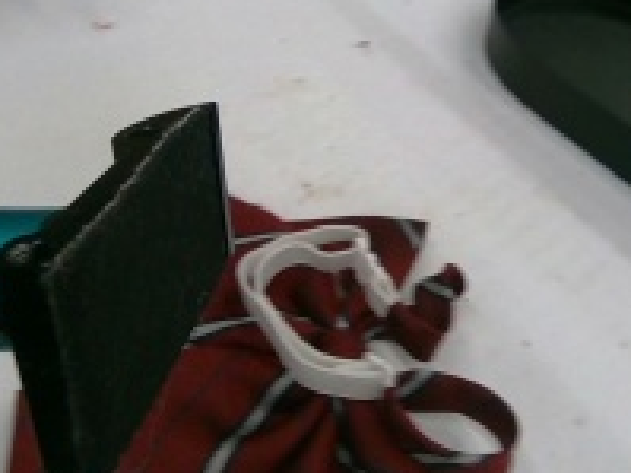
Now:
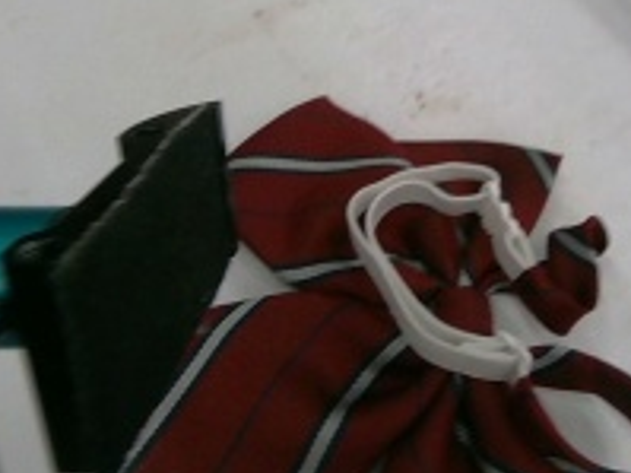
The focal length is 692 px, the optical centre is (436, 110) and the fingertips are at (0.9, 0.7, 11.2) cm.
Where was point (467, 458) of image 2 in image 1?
out of view
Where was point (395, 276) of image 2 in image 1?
[279, 320]
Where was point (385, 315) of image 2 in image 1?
[273, 359]
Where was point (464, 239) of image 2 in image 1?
[343, 293]
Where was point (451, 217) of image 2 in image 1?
[330, 274]
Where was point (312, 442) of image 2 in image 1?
out of view
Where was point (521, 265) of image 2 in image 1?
[387, 301]
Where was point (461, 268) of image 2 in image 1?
[339, 314]
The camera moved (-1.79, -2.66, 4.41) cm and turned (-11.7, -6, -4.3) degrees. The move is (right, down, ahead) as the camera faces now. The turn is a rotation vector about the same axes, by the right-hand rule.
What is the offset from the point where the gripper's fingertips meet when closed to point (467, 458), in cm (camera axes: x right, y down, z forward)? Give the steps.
Match in image 1: out of view, so can't triangulate
Depth ≈ 17.2 cm
Right of the camera = (x − centre x) × depth ÷ focal length = (467 − 436) × 17.2 ÷ 692 = 0.8 cm
Down from the camera = (y − centre y) × depth ÷ focal length = (458 − 110) × 17.2 ÷ 692 = 8.6 cm
Offset = (right, down, depth) − fingertips = (0.8, 8.6, 17.2) − (0.9, 0.7, 11.2) = (-0.1, 7.9, 6.0) cm
Would closing now pinch that exact spot? no
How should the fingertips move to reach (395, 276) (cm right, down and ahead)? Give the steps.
Match in image 1: (279, 320)
Lens distortion: small
Corrected for the turn = (279, 320) rotated by (11.7, 6, 4.3) degrees = (349, 161)
Disparity in y = 161 − 276 = -115 px
Pixels from centre = 161 − 110 = 51 px
Depth = (focal length × move down − pixels from centre × move ahead) ÷ disparity = (692 × (-2.66) − 51 × 4.41) ÷ (-115) = (-1840.72 − 224.91) ÷ (-115) = -2065.63 ÷ (-115) = 18.0 cm
Right of the camera = (x − centre x) × depth ÷ focal length = (395 − 436) × 18.0 ÷ 692 = -1.1 cm
Down from the camera = (y − centre y) × depth ÷ focal length = (276 − 110) × 18.0 ÷ 692 = 4.3 cm
Offset = (right, down, depth) − fingertips = (-1.1, 4.3, 18.0) − (0.9, 0.7, 11.2) = (-2.0, 3.6, 6.8) cm
Would closing now pinch that exact spot? no
